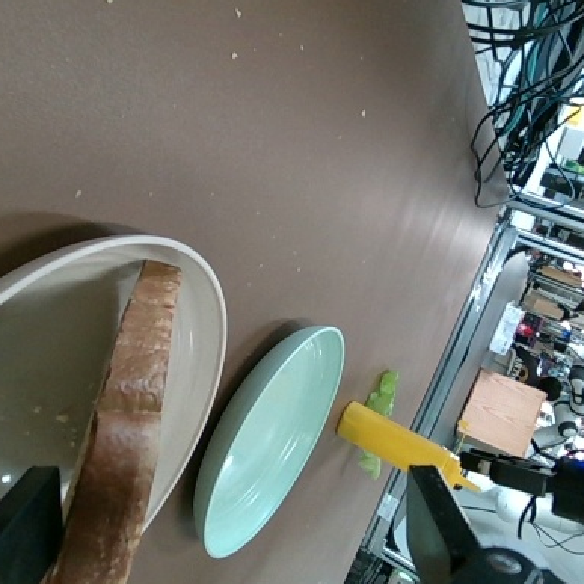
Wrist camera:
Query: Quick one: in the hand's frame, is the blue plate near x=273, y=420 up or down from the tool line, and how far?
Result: down by 10.7 cm
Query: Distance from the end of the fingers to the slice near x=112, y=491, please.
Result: 3.4 cm
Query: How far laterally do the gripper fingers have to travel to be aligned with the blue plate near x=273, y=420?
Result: right by 1.0 cm
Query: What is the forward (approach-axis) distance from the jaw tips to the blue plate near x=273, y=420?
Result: 32.9 cm
